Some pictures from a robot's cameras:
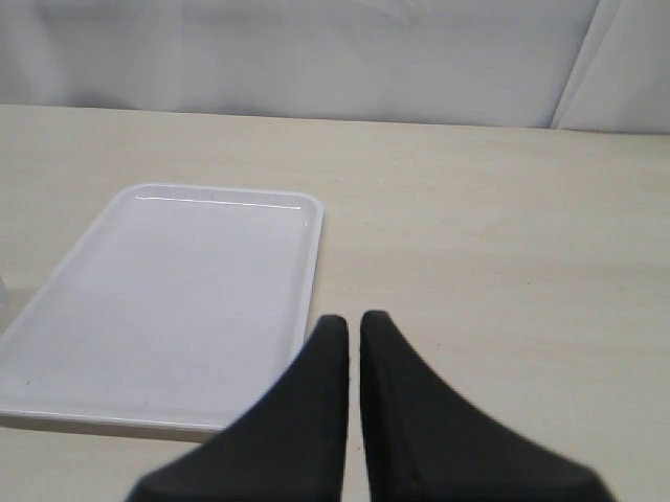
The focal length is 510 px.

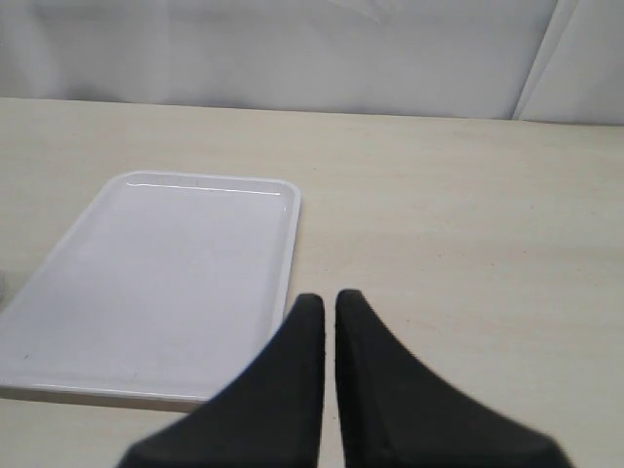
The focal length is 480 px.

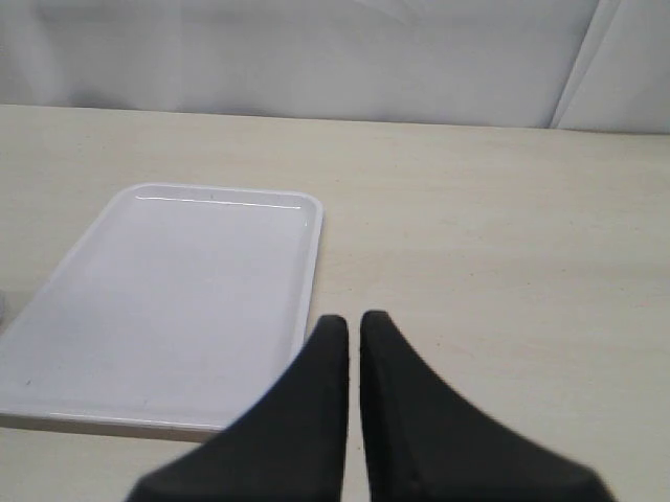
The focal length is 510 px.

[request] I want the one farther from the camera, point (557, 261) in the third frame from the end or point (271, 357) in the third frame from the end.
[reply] point (557, 261) in the third frame from the end
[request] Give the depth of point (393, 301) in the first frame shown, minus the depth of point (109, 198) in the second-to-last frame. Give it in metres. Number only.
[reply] -0.108
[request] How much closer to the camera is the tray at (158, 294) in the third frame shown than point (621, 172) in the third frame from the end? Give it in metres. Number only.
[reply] 0.172
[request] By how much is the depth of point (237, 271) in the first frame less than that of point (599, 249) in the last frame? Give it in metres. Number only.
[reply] 0.083
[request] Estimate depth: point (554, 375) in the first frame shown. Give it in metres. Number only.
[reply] 0.347
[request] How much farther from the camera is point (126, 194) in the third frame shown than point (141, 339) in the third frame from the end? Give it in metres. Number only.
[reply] 0.171
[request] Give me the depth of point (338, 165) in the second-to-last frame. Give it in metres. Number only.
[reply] 0.592
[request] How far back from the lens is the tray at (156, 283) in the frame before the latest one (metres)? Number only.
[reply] 0.409
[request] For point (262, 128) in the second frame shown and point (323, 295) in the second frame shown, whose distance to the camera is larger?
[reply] point (262, 128) in the second frame shown
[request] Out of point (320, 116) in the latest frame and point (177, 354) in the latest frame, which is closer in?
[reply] point (177, 354) in the latest frame
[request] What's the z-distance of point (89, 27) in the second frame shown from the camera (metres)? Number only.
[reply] 0.653
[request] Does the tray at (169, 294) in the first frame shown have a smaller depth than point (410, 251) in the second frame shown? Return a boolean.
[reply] true
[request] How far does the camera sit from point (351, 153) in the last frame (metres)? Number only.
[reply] 0.639
